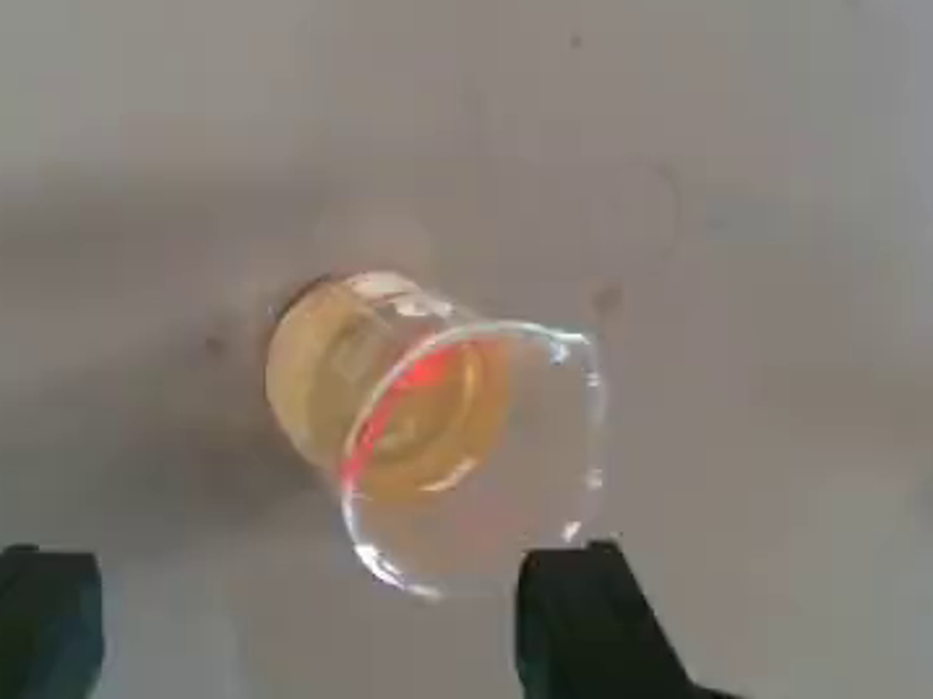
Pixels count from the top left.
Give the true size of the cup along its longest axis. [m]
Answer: About 0.111 m
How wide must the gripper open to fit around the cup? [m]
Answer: About 0.073 m
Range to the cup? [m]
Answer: About 0.324 m
